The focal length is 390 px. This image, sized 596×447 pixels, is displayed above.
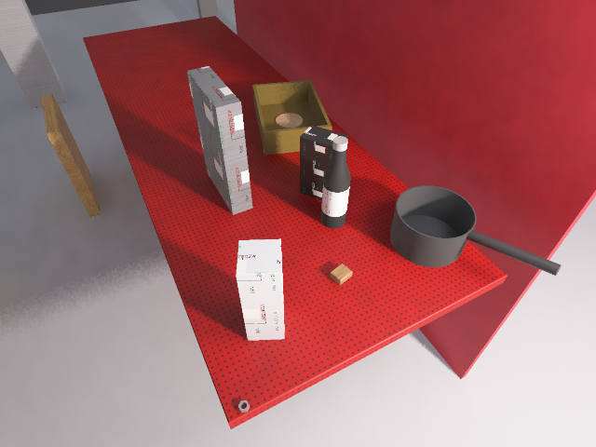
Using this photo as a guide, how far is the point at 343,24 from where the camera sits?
4.111 ft

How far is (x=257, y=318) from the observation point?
0.684 meters

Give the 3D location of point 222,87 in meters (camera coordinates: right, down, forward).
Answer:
(-0.161, -0.290, 0.830)

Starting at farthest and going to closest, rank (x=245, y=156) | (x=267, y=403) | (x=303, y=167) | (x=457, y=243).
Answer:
(x=303, y=167) > (x=245, y=156) > (x=457, y=243) > (x=267, y=403)

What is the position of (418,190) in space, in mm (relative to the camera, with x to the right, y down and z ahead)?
(282, -77, 915)

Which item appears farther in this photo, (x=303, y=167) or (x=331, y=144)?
(x=303, y=167)

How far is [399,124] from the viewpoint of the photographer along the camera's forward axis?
1.172 metres

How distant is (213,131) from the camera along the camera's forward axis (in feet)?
2.797

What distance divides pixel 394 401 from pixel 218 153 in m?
0.978

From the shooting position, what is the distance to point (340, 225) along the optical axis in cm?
94.3

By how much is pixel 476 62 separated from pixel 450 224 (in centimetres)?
36.9

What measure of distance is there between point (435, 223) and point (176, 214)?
2.098 feet

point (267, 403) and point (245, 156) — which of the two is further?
point (245, 156)

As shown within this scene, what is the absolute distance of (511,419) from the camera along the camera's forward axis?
4.078ft

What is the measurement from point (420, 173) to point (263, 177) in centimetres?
46.7

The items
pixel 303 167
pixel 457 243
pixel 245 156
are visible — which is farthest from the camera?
pixel 303 167

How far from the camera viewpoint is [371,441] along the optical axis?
119.7cm

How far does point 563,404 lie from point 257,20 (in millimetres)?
1953

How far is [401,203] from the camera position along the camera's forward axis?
91.5cm

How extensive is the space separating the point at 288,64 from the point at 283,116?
528mm

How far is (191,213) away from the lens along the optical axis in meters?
0.980

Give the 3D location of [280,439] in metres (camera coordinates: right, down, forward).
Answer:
(-0.053, 0.663, 1.202)
